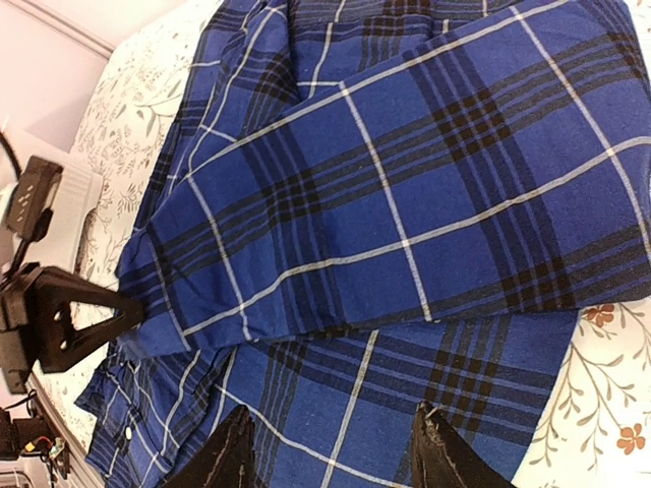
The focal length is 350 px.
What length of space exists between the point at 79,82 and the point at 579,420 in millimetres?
933

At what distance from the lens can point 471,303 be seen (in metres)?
0.170

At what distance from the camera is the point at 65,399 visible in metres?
0.385

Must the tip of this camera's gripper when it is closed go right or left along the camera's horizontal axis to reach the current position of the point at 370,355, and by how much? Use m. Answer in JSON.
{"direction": "right", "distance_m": 0.023}

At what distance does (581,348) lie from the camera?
0.466 feet

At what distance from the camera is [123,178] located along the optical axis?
389mm

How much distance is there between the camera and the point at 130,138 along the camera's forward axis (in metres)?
0.405

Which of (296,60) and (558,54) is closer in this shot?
(558,54)

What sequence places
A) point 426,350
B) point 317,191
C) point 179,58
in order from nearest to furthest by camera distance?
point 426,350 → point 317,191 → point 179,58

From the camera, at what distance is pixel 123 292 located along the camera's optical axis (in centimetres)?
23.2

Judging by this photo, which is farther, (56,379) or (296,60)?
(56,379)

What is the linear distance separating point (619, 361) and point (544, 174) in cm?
10.8

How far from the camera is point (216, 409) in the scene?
237 mm

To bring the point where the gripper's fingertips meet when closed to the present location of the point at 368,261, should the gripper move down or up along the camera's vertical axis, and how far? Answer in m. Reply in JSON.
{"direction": "up", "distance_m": 0.041}

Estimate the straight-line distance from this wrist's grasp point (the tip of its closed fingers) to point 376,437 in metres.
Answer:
0.097

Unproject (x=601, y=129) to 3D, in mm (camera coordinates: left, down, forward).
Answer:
(-139, -57, 131)

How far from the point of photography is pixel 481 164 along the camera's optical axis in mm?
176

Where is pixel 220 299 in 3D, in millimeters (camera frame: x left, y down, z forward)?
(73, 39, 227)

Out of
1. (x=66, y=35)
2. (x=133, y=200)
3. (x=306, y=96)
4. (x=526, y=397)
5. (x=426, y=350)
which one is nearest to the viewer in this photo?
(x=526, y=397)

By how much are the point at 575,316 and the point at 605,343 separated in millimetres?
30

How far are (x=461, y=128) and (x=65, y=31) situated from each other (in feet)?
2.700

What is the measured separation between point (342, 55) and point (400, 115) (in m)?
0.093

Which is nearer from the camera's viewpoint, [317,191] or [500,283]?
[500,283]

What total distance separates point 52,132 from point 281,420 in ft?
2.424

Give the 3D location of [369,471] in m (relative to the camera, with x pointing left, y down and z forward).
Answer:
(-0.024, 0.128, 0.165)

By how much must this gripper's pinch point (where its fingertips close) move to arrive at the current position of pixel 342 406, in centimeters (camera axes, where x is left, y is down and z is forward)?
(-0.7, 4.0, 8.8)

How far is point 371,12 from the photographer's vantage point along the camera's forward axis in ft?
0.770
